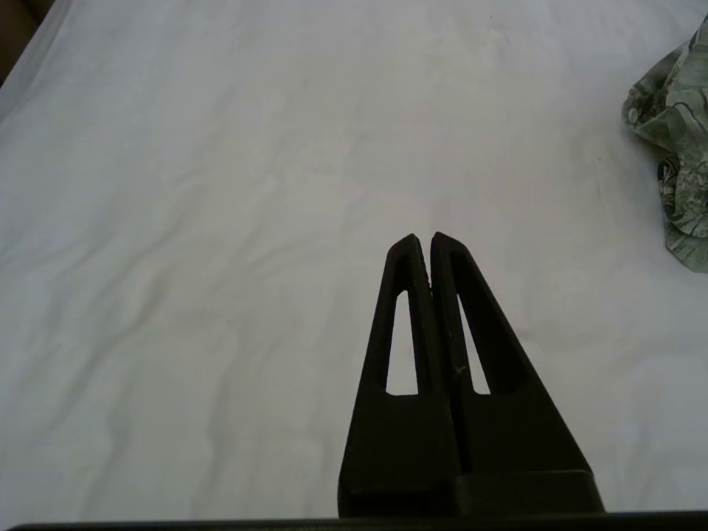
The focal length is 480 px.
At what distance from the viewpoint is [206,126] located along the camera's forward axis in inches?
16.03

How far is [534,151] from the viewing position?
38.1 centimetres

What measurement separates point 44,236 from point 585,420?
379 mm

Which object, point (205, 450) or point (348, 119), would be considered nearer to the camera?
point (205, 450)

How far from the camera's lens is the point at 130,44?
0.469 m

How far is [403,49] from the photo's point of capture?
45.6cm

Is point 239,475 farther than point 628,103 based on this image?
No

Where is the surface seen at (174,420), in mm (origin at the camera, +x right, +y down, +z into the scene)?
(-103, 90, 282)

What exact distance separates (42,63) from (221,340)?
34.7 cm

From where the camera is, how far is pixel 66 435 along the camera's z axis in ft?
0.924

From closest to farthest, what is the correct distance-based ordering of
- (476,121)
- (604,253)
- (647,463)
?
(647,463) < (604,253) < (476,121)

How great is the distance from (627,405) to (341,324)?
0.586 feet

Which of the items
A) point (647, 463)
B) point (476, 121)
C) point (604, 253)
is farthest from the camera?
point (476, 121)

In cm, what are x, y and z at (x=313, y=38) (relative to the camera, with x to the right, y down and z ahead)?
(-3.8, -21.9, 46.8)

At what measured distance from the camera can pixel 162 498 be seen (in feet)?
0.856

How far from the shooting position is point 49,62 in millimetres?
458

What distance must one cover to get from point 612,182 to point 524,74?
138mm

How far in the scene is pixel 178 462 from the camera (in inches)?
10.63

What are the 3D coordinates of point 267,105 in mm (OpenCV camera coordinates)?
(-74, -137, 420)

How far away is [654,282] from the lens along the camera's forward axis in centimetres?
31.2

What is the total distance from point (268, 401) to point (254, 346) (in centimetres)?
3.6

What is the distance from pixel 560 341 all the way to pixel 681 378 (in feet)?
0.243
